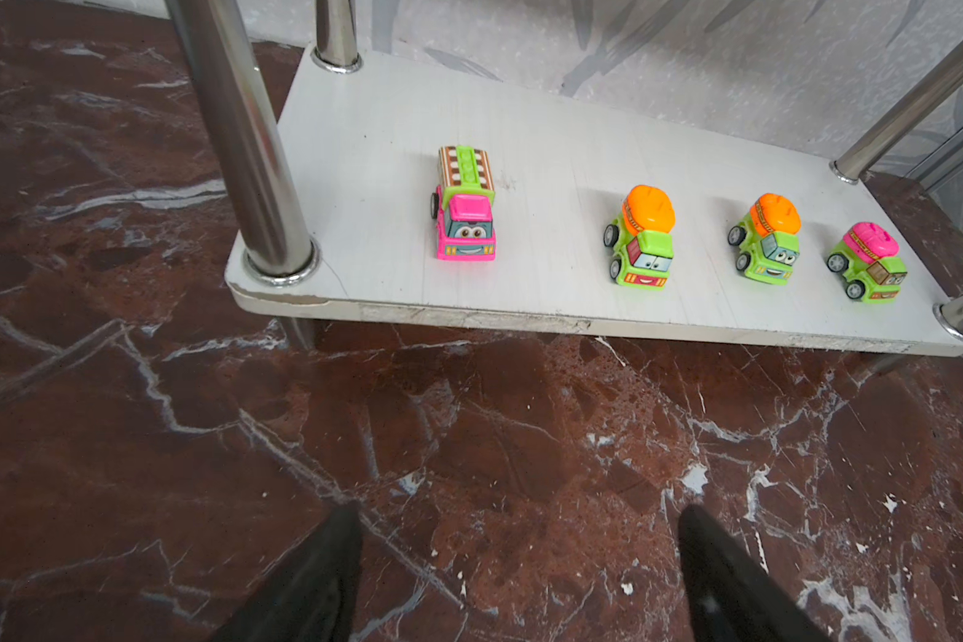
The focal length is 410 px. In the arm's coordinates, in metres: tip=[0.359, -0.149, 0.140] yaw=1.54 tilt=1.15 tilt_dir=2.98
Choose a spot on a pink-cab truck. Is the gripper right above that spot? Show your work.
Pink-cab truck: pixel (463, 197)
Going straight down, the gripper lands at: (439, 588)
Error right in the image ≈ -0.019 m, after correcting for the viewing angle (in raw pixels, the point is right of the landing spot)
Error up in the image ≈ 0.137 m
Image right, in the arm's axes = (cos(yaw), sin(yaw)) = (cos(1.54), sin(1.54)) = (0.031, 1.000)
Image up, in the arm's axes = (-sin(yaw), cos(yaw)) = (-1.000, 0.031)
Move = error right · image right + error up · image up = -0.019 · (0.031, 1.000) + 0.137 · (-1.000, 0.031) = (-0.138, -0.015) m
New position = tip + move = (0.359, -0.149) + (-0.138, -0.015) = (0.221, -0.164) m
Length of the move = √((-0.138)² + (-0.015)²) = 0.139 m
Lined up (within 0.02 m)? 0.139 ≥ 0.02, so no
